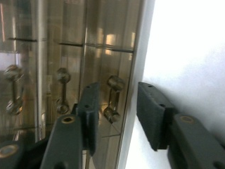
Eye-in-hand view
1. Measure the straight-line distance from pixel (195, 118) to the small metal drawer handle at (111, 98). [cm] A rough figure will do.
6
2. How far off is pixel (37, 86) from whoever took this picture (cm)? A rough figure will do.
11
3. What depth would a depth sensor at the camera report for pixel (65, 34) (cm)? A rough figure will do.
11
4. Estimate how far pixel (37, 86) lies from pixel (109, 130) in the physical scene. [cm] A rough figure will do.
7
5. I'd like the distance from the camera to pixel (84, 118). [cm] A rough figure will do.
7
